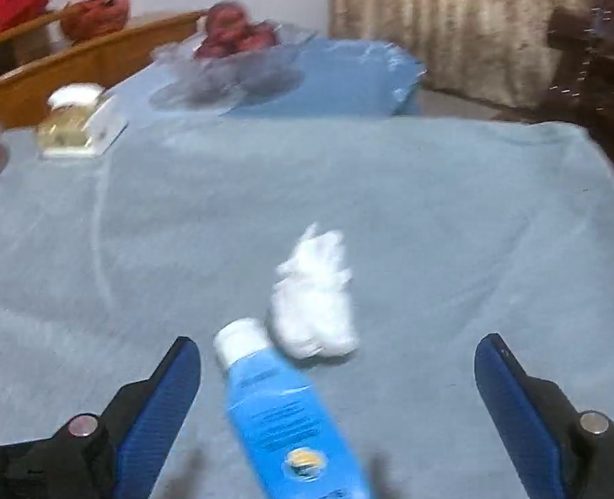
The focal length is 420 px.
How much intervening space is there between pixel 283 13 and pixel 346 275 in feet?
7.080

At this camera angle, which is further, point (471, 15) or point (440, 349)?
point (471, 15)

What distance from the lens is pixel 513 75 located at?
176.3 cm

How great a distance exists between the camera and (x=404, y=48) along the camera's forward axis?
2.063 m

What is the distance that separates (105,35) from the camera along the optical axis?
3.497 ft

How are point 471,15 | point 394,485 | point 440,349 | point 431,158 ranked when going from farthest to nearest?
point 471,15, point 431,158, point 440,349, point 394,485

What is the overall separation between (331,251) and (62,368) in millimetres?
197

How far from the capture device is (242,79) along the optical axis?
55.8cm

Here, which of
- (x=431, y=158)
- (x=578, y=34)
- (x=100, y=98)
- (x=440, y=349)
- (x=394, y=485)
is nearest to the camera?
(x=394, y=485)

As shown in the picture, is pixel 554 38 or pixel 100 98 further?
pixel 554 38

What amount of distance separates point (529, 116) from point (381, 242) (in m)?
1.891

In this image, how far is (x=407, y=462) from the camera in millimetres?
179

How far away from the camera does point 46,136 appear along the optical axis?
0.477m

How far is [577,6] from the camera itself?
1325 mm

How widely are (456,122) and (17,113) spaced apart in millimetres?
1140

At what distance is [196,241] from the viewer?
327mm

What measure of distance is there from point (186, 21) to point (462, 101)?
141.8cm

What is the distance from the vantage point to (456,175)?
0.369 metres

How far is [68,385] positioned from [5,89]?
1079 millimetres

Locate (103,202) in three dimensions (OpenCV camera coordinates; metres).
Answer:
(-0.207, -0.045, 0.383)

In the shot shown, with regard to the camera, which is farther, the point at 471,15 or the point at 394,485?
the point at 471,15

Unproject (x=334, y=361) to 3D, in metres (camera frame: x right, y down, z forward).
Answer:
(0.015, 0.064, 0.230)

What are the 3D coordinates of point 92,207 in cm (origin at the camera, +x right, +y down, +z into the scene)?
(-21.8, -4.0, 37.9)
